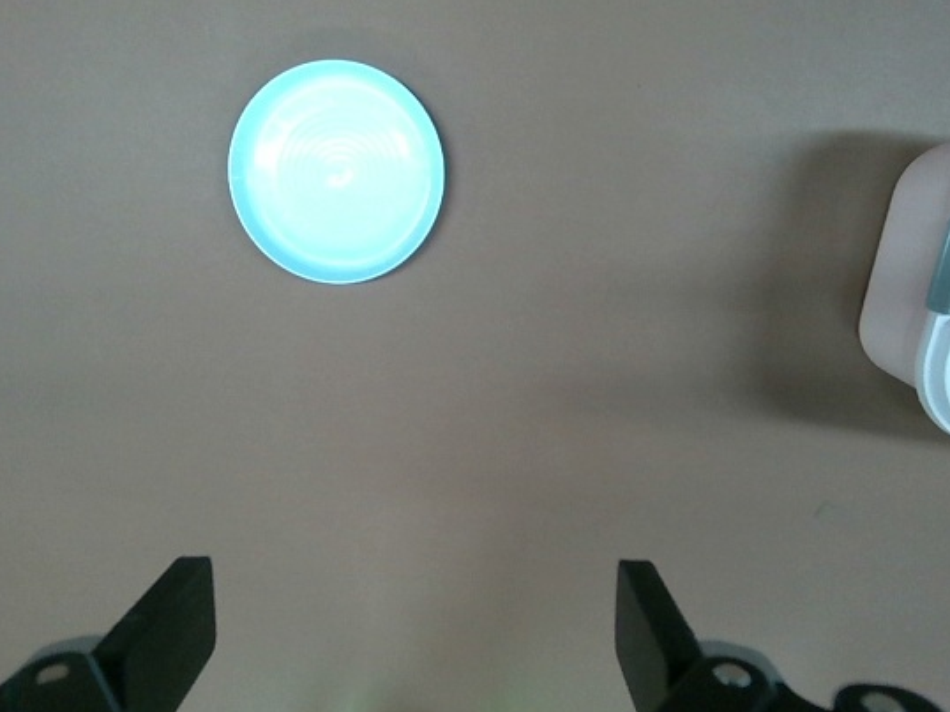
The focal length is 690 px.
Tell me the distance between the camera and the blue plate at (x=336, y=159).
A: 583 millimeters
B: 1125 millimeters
A
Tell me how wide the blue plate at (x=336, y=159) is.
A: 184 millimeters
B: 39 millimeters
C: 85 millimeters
A
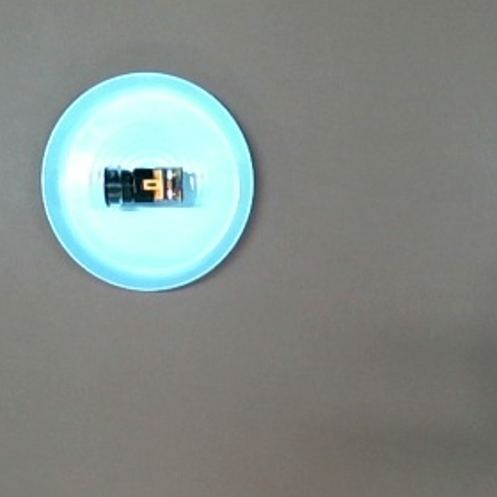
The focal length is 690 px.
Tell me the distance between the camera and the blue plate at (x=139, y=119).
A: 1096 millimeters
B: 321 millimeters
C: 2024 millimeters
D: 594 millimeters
D
